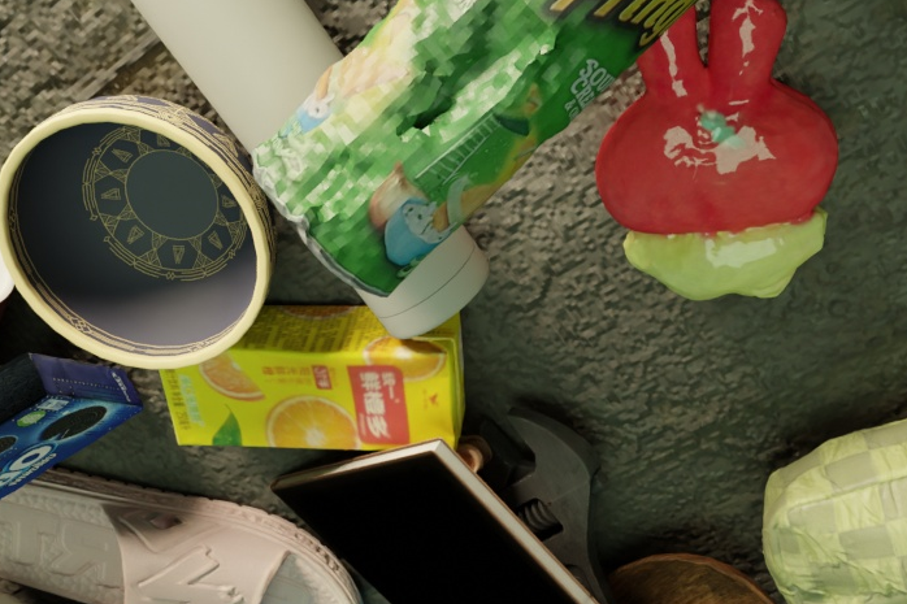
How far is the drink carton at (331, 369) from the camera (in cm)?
54.9
